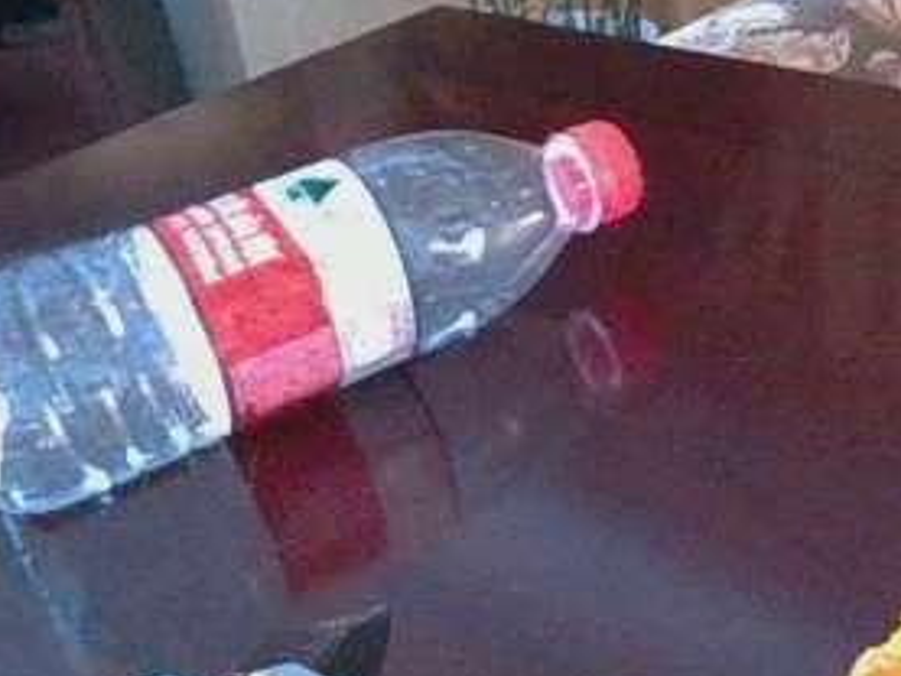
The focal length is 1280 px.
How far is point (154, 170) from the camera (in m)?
0.545
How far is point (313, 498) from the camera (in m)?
0.331
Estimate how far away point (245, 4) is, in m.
2.551
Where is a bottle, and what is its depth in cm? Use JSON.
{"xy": [95, 362], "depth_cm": 31.4}
